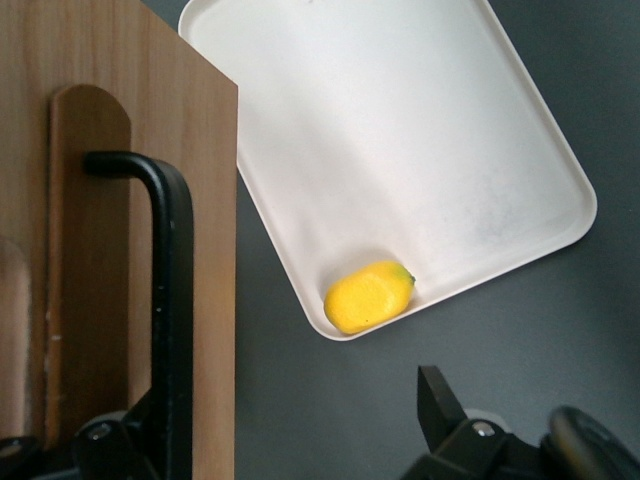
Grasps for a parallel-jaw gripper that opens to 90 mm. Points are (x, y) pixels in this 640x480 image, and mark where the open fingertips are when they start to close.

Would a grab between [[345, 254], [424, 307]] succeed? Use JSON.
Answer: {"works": true}

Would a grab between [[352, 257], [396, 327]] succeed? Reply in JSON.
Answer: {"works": true}

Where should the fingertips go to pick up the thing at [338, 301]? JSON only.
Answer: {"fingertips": [[353, 258], [388, 328]]}

